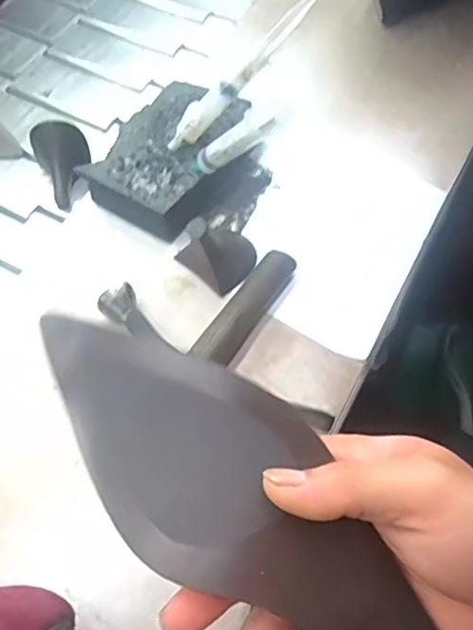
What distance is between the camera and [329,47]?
0.57 metres

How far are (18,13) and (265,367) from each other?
552 millimetres

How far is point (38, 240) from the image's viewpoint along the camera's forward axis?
521mm

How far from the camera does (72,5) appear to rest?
0.70 meters

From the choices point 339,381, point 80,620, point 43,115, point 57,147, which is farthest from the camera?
point 43,115

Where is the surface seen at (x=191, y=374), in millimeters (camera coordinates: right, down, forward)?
(-19, 26, 257)

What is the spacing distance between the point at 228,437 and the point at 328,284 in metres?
0.39

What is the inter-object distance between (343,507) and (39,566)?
0.660 ft

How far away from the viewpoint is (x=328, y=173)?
1.905ft

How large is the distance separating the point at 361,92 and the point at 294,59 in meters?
0.07

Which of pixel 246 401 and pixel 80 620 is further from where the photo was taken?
pixel 80 620

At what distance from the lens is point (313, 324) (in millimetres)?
621

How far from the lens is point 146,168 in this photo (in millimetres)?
451

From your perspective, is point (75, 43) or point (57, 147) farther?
point (75, 43)

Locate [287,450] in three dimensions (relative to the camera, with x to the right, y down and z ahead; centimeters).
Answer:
(2.1, 5.7, 24.7)

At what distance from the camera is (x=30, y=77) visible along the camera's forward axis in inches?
25.05

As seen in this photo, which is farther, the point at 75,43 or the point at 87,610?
the point at 75,43

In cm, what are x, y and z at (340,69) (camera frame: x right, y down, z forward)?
(9.4, -22.3, 55.5)

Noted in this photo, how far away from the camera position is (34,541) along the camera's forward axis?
1.102 feet

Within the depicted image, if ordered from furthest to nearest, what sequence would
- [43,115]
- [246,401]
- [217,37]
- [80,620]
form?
1. [217,37]
2. [43,115]
3. [80,620]
4. [246,401]

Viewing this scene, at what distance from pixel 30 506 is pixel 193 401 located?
156mm

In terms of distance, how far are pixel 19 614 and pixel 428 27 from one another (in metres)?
0.61

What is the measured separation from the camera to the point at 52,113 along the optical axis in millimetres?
601
